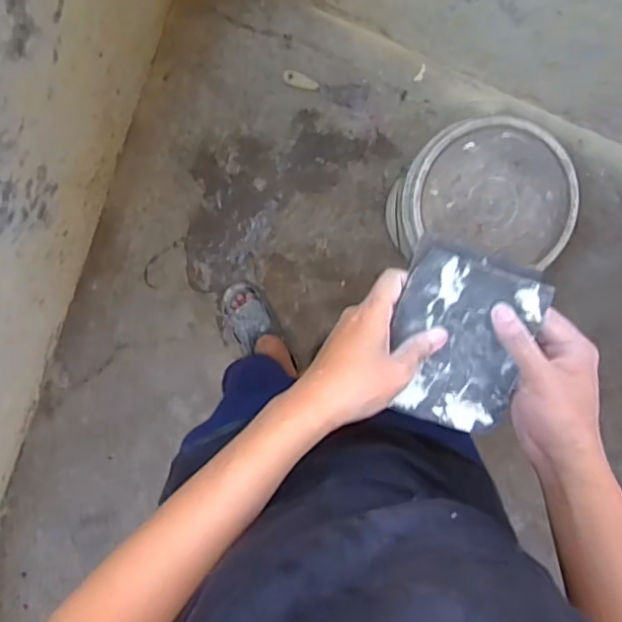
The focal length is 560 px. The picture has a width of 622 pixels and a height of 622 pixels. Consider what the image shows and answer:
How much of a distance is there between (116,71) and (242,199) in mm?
393

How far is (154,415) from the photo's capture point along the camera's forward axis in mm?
1455

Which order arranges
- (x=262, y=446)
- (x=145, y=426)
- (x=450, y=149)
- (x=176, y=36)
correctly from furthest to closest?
(x=145, y=426), (x=176, y=36), (x=450, y=149), (x=262, y=446)

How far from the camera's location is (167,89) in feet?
4.335

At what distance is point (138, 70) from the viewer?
1239mm

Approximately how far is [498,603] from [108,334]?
50.73 inches

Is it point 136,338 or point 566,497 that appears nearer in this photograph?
point 566,497

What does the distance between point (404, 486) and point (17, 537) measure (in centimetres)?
138.3

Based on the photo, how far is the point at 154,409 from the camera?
1454mm

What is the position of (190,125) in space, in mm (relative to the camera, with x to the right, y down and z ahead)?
(-290, -443, 1345)

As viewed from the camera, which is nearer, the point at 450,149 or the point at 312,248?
the point at 450,149

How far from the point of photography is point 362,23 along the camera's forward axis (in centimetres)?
129.7

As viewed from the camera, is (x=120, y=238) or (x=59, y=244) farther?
(x=120, y=238)

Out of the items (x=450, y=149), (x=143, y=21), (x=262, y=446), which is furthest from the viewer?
(x=143, y=21)

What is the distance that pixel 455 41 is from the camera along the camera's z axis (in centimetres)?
118.8

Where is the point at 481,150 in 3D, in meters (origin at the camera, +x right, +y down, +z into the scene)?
(0.308, -0.290, 1.015)

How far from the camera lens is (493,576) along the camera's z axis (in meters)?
0.308

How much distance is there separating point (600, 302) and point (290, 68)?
98.6cm

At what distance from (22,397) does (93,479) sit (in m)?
0.295

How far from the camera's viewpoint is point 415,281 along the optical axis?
468 millimetres

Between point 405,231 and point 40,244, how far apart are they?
2.316 feet

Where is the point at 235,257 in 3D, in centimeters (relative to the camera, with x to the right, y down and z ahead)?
(-18.7, -13.3, 139.3)

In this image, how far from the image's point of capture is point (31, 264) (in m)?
1.095
